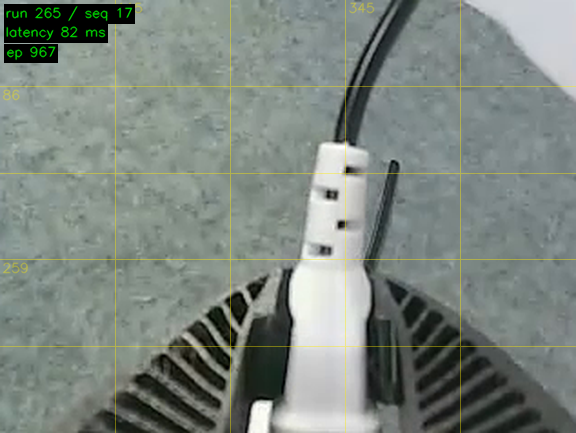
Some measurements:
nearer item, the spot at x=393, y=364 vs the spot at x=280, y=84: the spot at x=393, y=364
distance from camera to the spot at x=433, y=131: 18.6 inches
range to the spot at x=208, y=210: 16.6 inches
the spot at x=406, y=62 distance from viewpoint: 19.7 inches
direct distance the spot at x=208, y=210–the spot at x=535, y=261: 6.9 inches
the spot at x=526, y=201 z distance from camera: 17.9 inches
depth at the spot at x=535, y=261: 17.0 inches
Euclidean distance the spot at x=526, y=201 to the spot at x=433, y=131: 2.6 inches
